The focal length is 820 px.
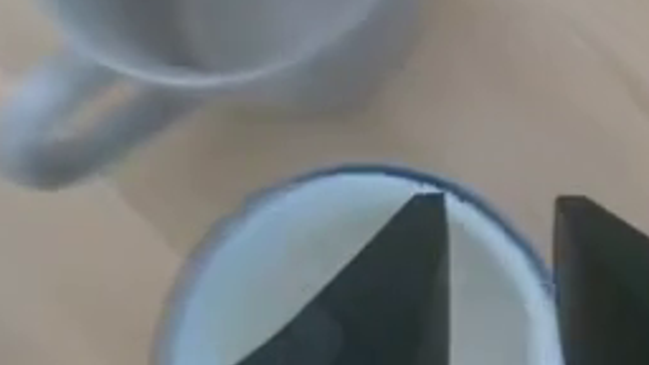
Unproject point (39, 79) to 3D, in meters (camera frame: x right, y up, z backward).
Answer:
(-0.070, 0.026, -0.212)

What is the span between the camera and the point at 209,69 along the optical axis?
0.29 m

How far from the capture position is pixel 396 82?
28.1cm

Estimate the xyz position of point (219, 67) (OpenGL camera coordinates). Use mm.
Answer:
(-36, 41, -294)

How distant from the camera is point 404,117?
0.915 ft

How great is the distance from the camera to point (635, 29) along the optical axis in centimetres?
26.4

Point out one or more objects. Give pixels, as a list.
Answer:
- white mug [333,254]

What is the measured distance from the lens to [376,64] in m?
0.26

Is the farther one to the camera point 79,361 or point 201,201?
point 79,361

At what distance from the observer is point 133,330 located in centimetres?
44.7

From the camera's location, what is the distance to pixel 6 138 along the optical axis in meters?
0.22

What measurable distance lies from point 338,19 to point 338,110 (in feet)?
0.11

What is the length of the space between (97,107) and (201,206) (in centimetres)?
5.3

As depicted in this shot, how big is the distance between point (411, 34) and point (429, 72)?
0.01 metres

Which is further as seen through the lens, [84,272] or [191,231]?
[84,272]

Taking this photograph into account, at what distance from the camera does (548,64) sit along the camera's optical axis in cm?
27.0

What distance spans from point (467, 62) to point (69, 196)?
266 mm
